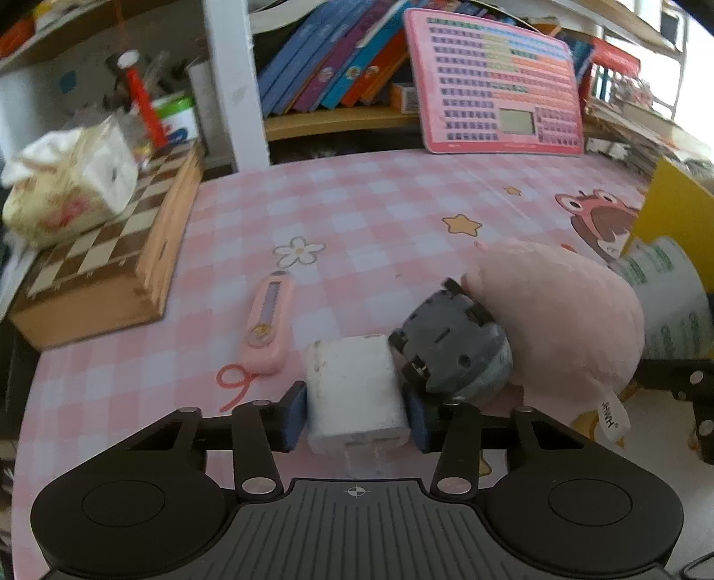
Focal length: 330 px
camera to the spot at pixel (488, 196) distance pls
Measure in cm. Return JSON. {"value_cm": 31.3}
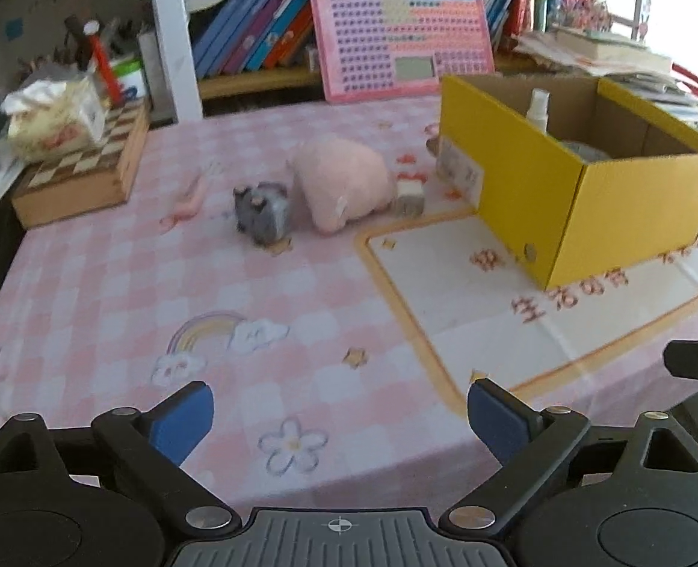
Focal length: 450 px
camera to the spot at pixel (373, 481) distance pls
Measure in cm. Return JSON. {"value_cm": 24.6}
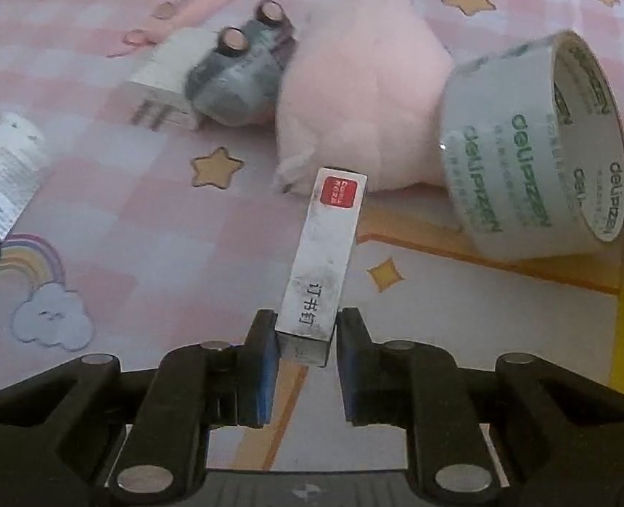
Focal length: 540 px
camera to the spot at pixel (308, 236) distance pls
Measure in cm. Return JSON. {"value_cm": 14.3}
